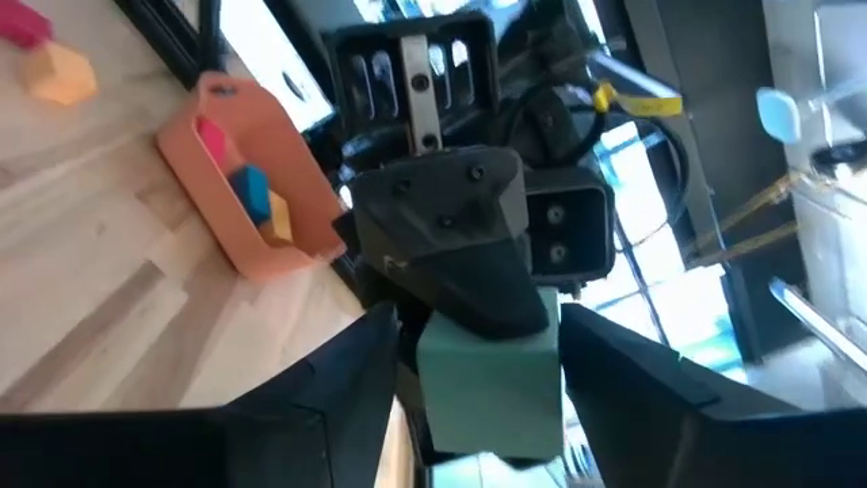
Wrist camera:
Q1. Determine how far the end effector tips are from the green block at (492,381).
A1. My estimate: 1.6cm.

